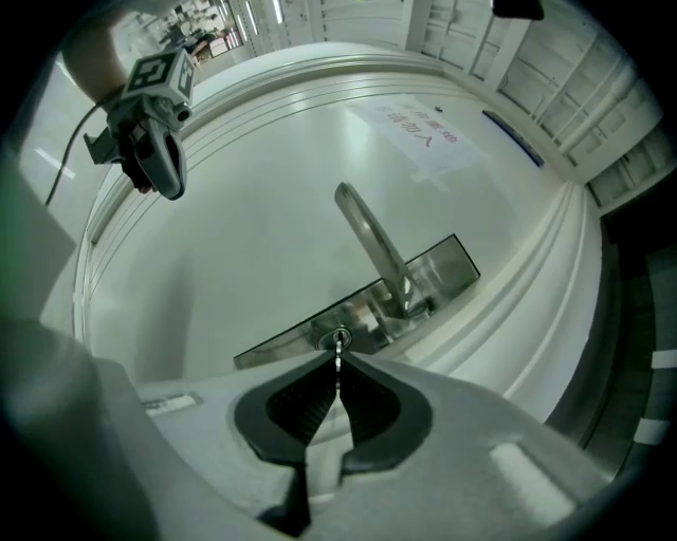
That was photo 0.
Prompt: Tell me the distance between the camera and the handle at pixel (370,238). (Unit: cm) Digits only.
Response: 12.6

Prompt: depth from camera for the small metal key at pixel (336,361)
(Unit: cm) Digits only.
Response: 9.9

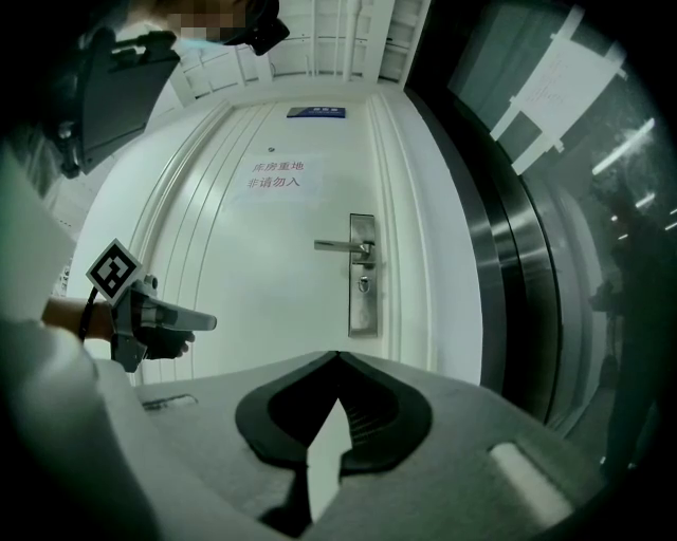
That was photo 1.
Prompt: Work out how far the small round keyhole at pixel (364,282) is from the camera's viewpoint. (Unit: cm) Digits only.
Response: 39.1

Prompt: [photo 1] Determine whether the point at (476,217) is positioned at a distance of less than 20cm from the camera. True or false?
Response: False

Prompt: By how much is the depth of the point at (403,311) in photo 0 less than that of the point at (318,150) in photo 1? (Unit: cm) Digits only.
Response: 39.2

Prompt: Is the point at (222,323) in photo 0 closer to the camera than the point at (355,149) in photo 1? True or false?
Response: True

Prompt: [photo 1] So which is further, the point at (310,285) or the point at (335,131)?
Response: point at (335,131)

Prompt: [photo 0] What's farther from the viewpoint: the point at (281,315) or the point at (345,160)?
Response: point at (345,160)

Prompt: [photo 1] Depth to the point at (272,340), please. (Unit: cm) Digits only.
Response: 35.2

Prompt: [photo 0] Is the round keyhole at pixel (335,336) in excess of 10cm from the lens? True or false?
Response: True

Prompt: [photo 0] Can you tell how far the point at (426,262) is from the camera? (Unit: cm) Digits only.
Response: 18.2

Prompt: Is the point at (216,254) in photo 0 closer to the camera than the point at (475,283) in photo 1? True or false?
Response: True

